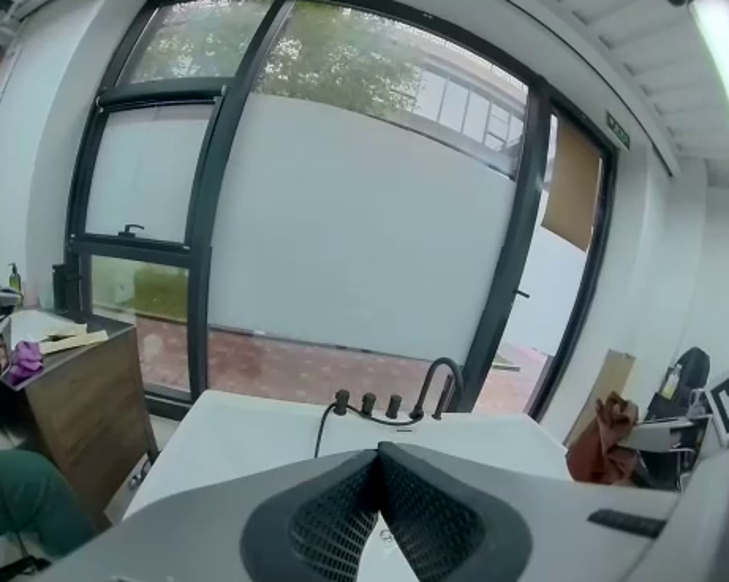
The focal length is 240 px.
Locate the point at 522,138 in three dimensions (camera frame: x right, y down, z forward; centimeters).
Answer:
(95.8, -99.3, 123.2)

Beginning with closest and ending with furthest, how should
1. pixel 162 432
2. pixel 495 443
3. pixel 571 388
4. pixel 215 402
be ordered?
pixel 215 402 → pixel 495 443 → pixel 162 432 → pixel 571 388

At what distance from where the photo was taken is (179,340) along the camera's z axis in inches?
43.13

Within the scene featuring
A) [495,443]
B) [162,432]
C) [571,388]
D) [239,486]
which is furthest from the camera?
[571,388]

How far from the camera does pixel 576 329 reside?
154.2cm

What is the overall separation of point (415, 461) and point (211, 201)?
124.3 centimetres

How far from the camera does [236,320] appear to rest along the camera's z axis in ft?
3.75

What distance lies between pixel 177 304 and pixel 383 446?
1.38 meters

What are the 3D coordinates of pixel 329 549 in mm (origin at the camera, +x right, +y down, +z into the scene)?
(-14, 90, 54)

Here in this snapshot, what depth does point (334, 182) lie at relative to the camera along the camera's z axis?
1.12 meters

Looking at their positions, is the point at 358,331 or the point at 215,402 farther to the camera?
the point at 358,331

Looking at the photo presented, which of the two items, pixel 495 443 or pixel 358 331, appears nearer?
pixel 495 443

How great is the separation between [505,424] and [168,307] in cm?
178.8

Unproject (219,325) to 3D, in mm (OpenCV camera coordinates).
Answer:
(-759, 157, 1131)

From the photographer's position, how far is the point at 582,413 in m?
1.32

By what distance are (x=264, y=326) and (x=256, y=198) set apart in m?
0.63

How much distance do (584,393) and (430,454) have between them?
2288mm

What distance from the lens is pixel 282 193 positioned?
108.9 centimetres

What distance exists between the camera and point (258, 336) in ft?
3.87

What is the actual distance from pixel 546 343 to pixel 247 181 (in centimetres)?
221.9

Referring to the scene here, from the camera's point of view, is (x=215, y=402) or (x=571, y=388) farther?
(x=571, y=388)

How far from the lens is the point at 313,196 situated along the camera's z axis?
3.664 feet

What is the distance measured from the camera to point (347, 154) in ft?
3.63
